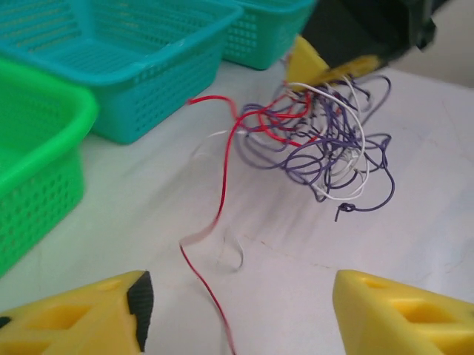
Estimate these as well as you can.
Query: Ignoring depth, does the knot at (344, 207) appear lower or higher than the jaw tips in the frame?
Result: higher
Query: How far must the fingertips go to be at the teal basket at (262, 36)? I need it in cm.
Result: 41.6
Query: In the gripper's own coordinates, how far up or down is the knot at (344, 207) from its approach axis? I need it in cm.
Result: down: 7.7
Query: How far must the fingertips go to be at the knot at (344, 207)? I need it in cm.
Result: 21.4
